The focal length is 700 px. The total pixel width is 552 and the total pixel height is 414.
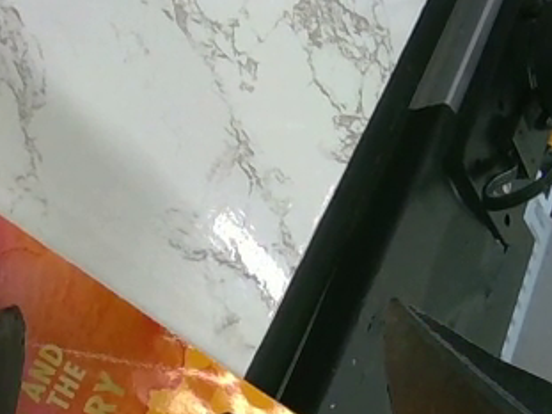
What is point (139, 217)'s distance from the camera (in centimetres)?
19.5

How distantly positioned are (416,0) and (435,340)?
0.23 meters

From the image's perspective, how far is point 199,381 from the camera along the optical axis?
180 mm

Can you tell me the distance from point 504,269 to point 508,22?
0.404 ft

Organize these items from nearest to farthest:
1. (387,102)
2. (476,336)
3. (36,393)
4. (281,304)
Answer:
1. (36,393)
2. (281,304)
3. (387,102)
4. (476,336)

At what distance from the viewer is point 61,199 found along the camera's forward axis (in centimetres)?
17.6

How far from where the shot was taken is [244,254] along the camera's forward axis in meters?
0.23

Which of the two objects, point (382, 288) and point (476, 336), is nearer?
point (382, 288)

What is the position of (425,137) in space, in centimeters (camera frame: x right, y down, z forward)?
(6.5, -3.0, 31.8)

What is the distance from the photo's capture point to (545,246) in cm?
40.8

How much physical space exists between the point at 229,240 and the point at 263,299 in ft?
0.08

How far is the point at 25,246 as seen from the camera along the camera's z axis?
0.14m

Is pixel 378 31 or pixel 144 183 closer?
pixel 144 183

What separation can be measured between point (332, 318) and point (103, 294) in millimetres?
132

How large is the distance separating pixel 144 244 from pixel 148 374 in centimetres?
4.2

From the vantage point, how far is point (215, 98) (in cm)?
21.9

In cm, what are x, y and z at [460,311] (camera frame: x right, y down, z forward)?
(8.4, 4.9, 32.8)

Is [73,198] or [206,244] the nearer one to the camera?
[73,198]

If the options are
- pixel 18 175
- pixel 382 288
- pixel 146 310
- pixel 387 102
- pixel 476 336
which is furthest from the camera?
pixel 476 336

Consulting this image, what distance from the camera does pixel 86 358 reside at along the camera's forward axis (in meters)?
0.15

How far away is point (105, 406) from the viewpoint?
0.523 feet

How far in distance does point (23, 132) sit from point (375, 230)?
0.16 meters

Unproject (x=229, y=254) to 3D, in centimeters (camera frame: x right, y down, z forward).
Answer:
(-1.5, 1.5, 22.2)
